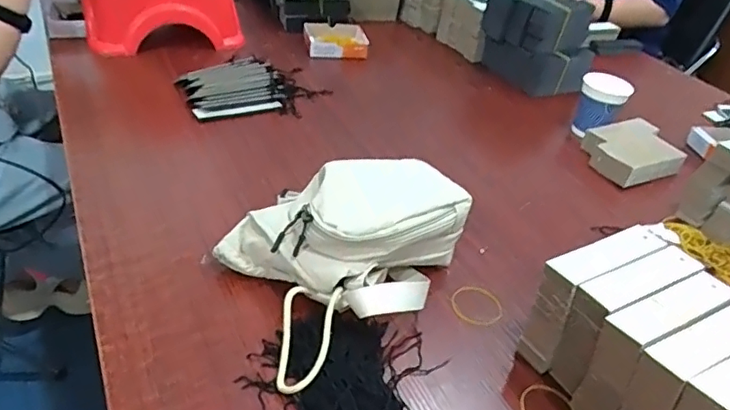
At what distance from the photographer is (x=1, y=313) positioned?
3.820ft

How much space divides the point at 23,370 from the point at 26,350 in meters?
0.05

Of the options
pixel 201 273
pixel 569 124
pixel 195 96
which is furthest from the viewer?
pixel 569 124

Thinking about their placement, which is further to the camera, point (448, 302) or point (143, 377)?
point (448, 302)

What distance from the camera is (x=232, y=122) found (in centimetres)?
80.8

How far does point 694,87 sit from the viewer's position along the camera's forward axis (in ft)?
4.11

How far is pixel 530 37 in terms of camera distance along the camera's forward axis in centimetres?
92.4

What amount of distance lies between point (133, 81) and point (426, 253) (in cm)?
65.4

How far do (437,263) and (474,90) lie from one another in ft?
1.66

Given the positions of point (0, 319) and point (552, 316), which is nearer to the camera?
point (552, 316)

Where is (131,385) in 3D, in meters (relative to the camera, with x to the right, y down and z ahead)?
(-0.182, 0.140, 0.424)

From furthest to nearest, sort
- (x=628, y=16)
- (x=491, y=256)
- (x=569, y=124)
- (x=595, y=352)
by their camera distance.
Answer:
(x=628, y=16), (x=569, y=124), (x=491, y=256), (x=595, y=352)

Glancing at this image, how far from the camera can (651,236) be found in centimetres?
49.4

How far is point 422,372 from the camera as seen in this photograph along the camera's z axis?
18.47 inches

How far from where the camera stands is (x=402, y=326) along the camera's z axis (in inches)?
19.89

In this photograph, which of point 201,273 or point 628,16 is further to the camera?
point 628,16

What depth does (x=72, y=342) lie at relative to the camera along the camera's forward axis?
1286 mm

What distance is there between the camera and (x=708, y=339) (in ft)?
1.29

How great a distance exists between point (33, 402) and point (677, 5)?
1866 millimetres

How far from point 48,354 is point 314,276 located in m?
1.07

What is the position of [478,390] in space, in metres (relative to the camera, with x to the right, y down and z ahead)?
(0.097, 0.158, 0.463)

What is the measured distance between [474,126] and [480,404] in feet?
2.12

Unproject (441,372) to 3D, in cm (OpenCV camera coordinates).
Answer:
(6.7, 14.5, 47.3)
